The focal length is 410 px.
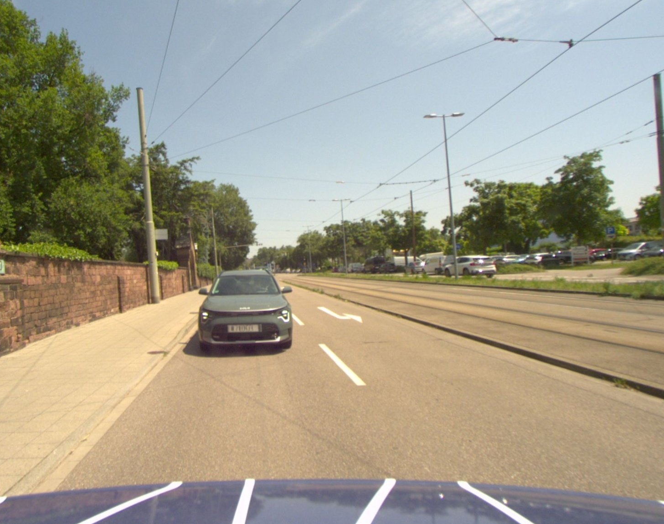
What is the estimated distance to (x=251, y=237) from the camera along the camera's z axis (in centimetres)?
7245

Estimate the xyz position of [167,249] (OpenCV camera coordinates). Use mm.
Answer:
(-13278, -1021, 31279)

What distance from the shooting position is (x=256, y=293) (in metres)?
9.70

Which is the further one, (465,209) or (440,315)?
(465,209)

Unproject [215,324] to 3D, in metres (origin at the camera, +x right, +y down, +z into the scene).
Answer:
(-2.13, 1.12, 7.14)

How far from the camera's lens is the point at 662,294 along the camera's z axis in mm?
13264

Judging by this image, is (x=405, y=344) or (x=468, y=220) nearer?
(x=405, y=344)

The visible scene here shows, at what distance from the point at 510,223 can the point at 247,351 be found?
37.9m

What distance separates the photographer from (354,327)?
1170 cm

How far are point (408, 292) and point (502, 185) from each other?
80.1 feet

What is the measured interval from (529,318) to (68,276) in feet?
40.6

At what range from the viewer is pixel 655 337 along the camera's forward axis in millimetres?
8936

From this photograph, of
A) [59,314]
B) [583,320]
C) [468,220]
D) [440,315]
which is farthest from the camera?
[468,220]

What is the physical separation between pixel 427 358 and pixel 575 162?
1551 inches

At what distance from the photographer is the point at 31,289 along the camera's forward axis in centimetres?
826

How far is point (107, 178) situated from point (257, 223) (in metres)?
46.5

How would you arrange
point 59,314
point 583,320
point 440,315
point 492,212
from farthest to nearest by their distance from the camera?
1. point 492,212
2. point 440,315
3. point 583,320
4. point 59,314

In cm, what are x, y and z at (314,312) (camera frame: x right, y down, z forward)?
(-81, 188, 1556)

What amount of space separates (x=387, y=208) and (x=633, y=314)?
176ft

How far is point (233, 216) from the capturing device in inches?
2711

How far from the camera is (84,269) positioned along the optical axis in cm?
1133

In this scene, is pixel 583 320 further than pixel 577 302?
No

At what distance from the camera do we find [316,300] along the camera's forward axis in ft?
69.8
